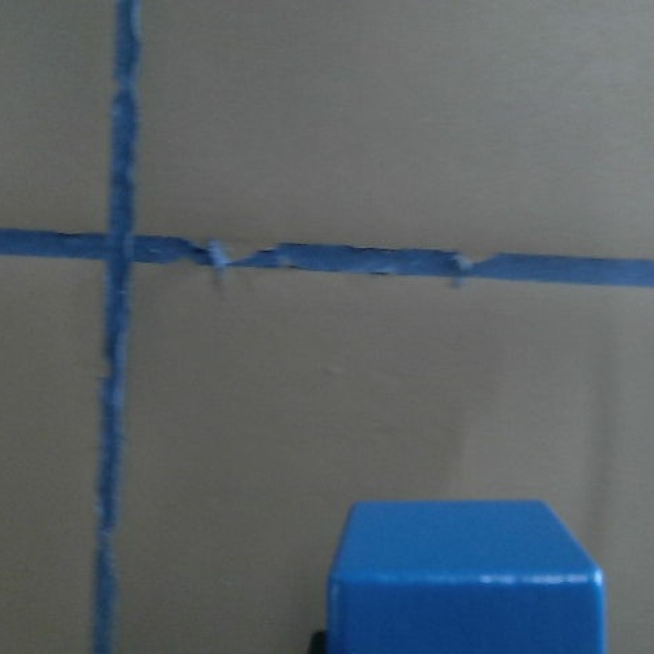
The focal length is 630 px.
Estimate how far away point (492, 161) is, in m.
0.233
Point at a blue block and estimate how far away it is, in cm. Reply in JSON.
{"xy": [431, 578], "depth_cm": 13.1}
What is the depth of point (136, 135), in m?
0.237
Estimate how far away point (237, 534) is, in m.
0.234
